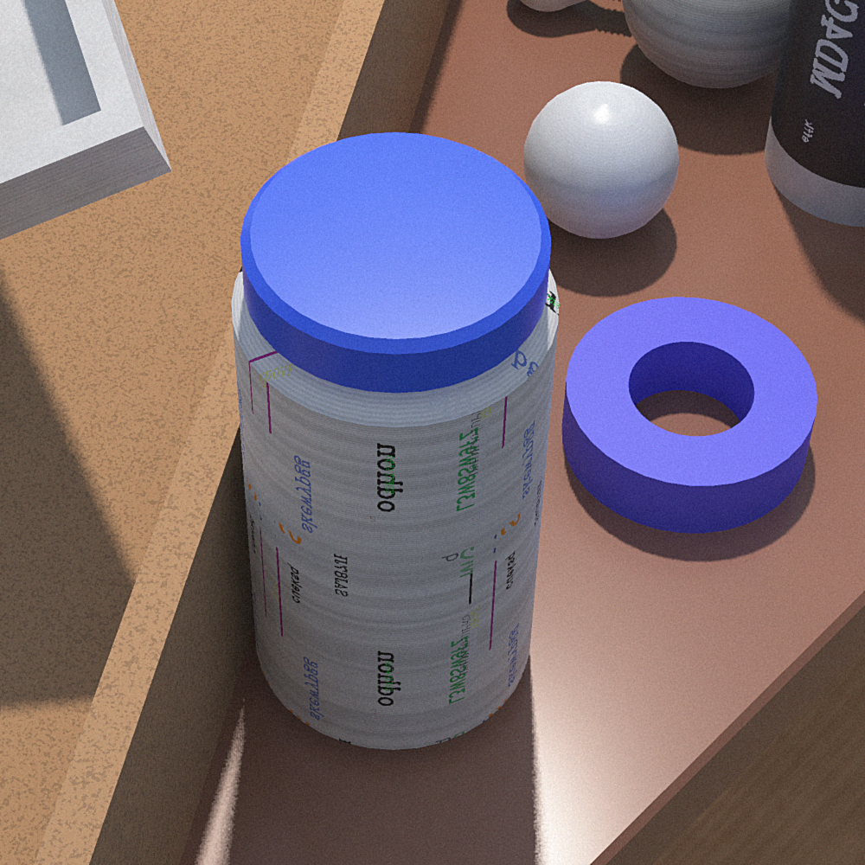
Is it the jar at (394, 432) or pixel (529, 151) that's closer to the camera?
The jar at (394, 432)
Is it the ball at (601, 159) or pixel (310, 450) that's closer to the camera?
Pixel (310, 450)
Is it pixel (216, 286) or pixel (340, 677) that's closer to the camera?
Pixel (340, 677)
